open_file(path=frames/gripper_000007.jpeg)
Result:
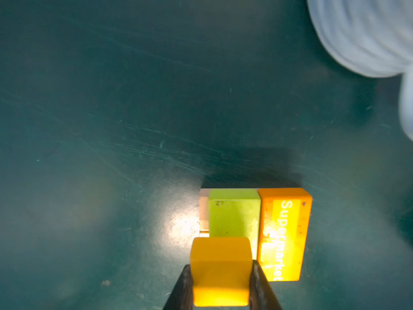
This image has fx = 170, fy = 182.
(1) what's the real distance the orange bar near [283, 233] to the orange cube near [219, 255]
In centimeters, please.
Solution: 4.3 centimetres.
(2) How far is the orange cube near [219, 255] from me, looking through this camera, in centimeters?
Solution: 8.2 centimetres.
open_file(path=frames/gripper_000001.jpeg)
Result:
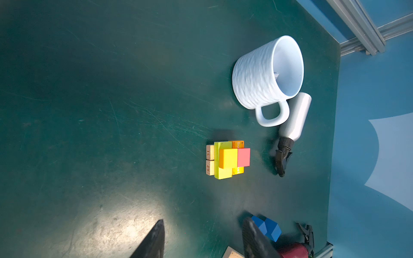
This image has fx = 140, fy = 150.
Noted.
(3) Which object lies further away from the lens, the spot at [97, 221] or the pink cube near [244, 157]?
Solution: The pink cube near [244, 157].
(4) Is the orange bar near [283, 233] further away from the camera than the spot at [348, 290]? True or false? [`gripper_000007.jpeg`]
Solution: False.
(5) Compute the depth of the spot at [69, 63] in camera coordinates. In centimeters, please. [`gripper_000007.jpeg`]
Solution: 11.6 centimetres.
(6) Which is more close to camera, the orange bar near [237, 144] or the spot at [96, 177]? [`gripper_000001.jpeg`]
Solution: The spot at [96, 177].
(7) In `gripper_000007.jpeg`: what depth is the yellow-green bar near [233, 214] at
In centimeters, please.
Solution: 9.9 centimetres.
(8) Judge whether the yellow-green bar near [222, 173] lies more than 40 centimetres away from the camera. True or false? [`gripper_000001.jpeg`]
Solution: False.
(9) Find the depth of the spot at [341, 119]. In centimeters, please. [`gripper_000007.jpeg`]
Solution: 10.9 centimetres.
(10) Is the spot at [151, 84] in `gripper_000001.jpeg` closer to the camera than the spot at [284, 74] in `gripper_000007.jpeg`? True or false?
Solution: False.
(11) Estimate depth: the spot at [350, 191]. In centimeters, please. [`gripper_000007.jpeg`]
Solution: 11.9 centimetres.
